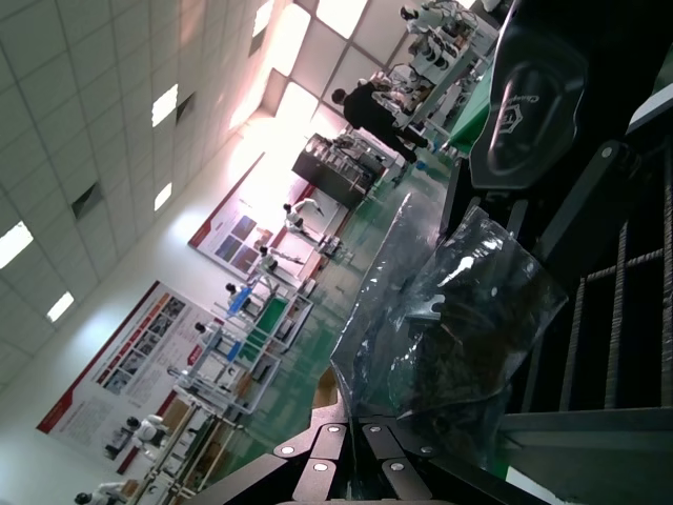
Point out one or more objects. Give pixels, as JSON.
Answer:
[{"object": "bag", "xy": [452, 317]}]

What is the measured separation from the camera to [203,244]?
8.99 m

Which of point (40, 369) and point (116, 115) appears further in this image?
point (40, 369)

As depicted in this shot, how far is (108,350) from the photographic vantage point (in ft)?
25.19

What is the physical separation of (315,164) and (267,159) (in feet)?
4.62

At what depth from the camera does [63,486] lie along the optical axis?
22.199 feet

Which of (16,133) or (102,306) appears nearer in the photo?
(16,133)

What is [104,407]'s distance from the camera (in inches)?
289.34

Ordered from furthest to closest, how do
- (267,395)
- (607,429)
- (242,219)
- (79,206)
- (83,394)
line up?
(242,219) > (83,394) > (267,395) > (79,206) > (607,429)

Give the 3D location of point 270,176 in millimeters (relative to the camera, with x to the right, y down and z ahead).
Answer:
(-1476, -1747, 9678)

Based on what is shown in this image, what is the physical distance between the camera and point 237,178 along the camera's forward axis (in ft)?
31.79

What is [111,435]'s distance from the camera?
23.773ft

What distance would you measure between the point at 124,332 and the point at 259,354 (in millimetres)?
2856

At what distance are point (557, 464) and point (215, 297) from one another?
8.82 metres

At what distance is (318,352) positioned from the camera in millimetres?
5370

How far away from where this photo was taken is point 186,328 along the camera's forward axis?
27.148 feet

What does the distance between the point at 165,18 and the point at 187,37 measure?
2.343 feet

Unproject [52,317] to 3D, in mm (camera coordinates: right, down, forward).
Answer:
(-4810, 1132, 6971)
